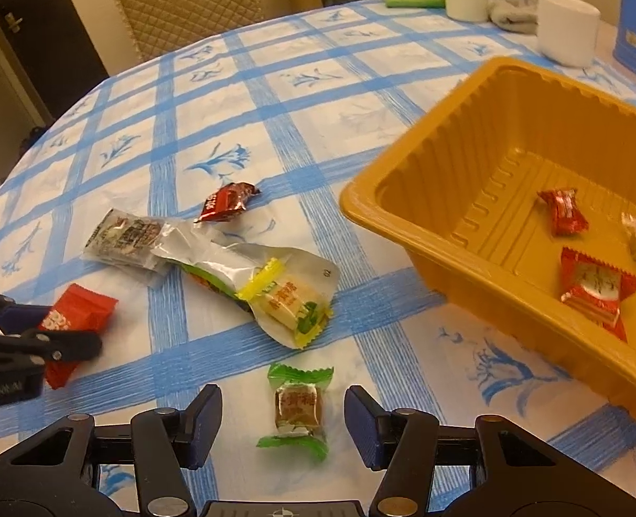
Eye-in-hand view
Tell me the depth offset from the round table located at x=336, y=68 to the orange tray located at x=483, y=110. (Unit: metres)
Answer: -0.180 m.
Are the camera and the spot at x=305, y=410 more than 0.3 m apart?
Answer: No.
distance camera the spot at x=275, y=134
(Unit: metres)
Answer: 0.331 m.
